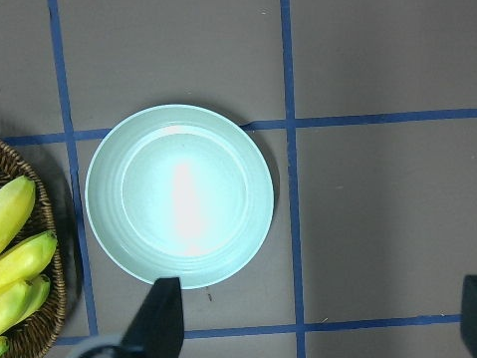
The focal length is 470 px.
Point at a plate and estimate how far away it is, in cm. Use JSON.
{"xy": [178, 188], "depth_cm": 50.6}
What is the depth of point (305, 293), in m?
0.534
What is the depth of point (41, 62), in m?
0.486
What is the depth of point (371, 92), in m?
0.498
